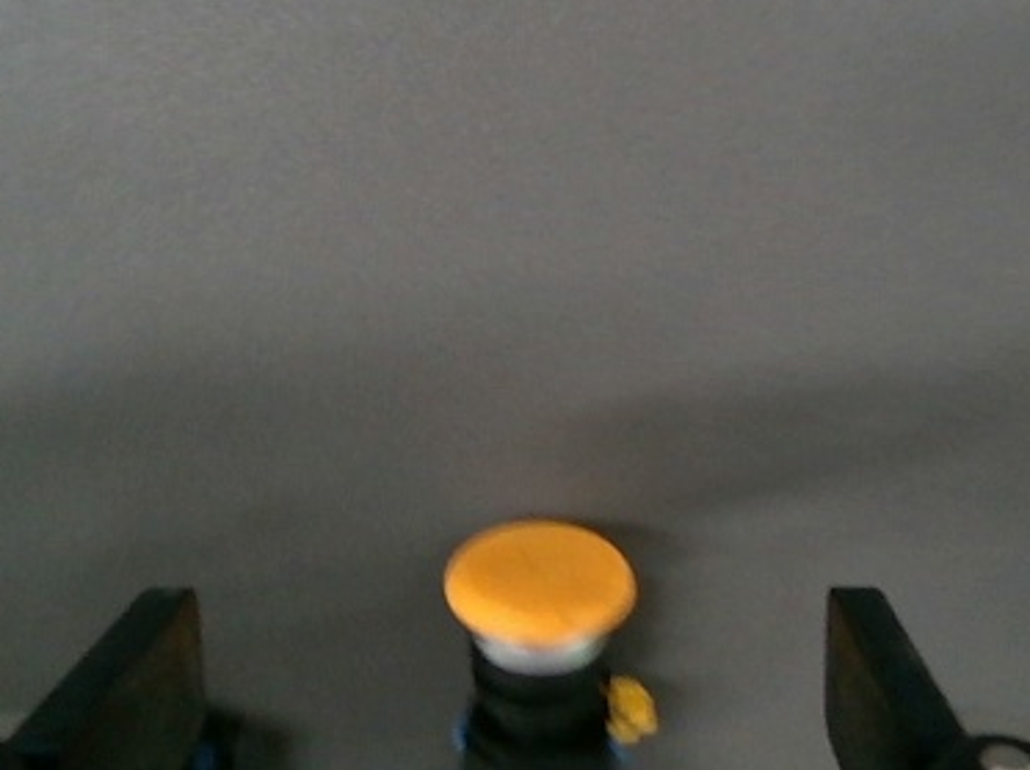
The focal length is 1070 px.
Operator: Find the true width of the yellow button seen at (x=528, y=583). Measure in centimetres. No need to be exact. Tell me briefly.
Robot: Approximately 4 centimetres.
